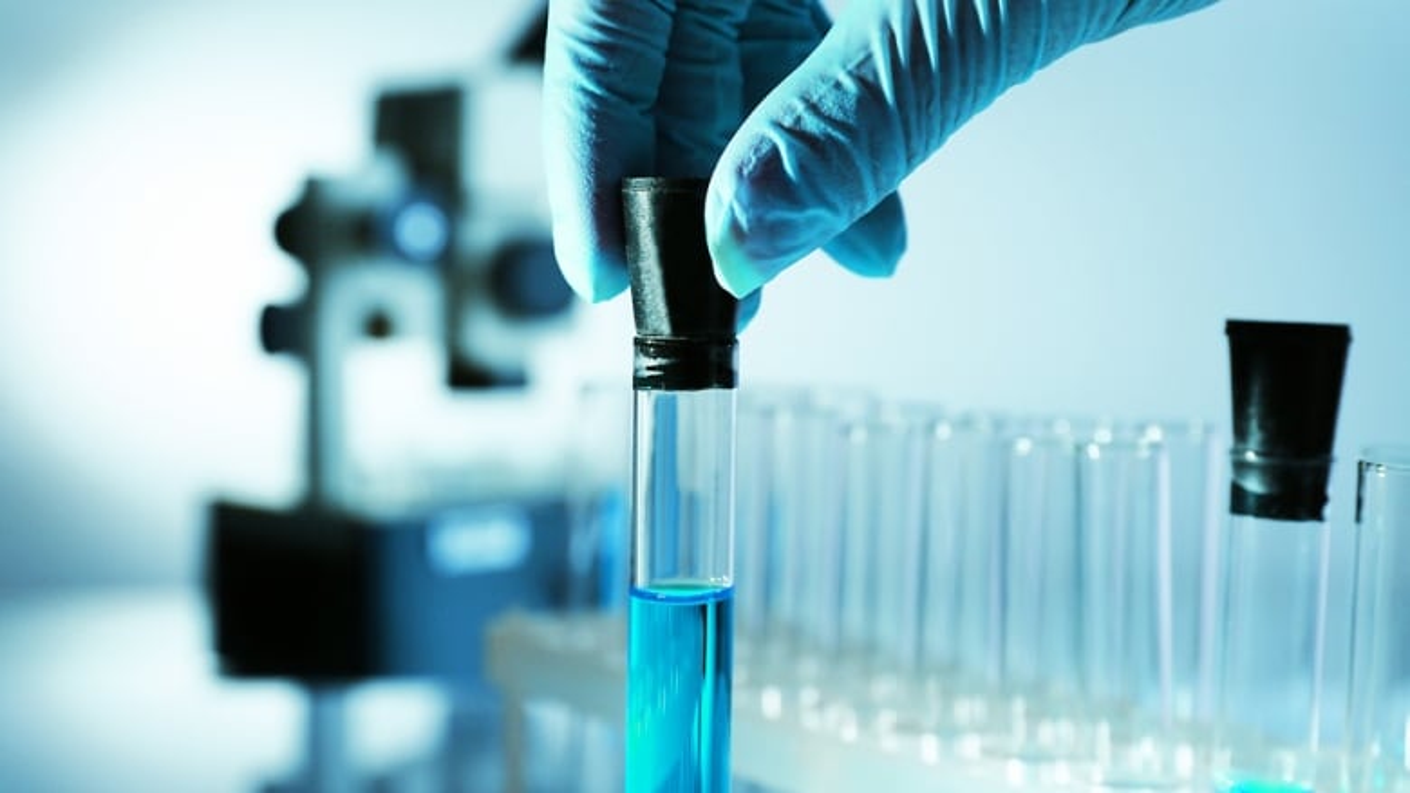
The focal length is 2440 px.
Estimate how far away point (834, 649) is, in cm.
41.1
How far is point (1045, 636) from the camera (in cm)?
37.8
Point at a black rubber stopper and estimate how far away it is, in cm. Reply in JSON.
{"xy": [676, 288], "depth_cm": 30.5}
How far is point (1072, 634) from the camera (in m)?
0.37
